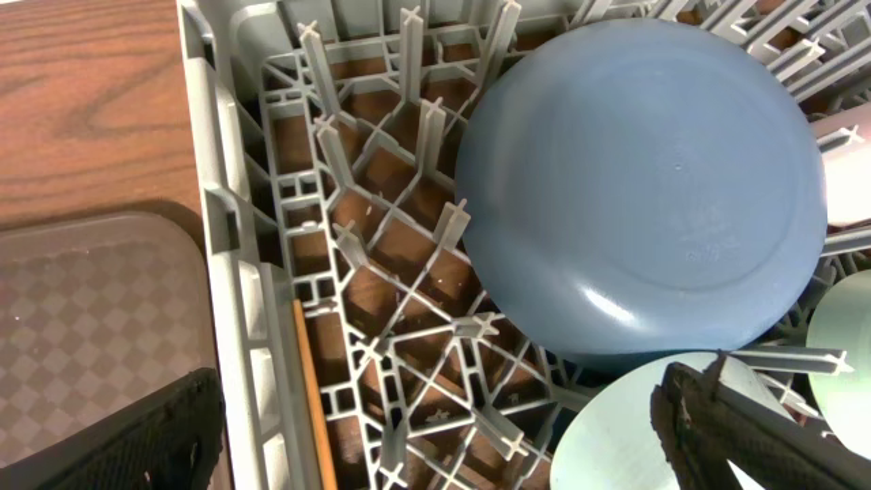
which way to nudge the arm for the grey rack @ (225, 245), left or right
left

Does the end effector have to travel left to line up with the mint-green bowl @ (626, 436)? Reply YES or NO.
NO

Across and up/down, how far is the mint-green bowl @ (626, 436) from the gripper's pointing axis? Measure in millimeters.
82 mm to the right, 79 mm down

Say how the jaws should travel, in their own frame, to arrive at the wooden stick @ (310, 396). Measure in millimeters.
69 mm to the left, 112 mm down, 119 mm forward

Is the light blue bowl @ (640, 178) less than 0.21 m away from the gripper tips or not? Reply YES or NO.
YES

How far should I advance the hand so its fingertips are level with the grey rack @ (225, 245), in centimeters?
10.5 cm

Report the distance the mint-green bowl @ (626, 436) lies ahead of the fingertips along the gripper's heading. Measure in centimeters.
6.3 cm

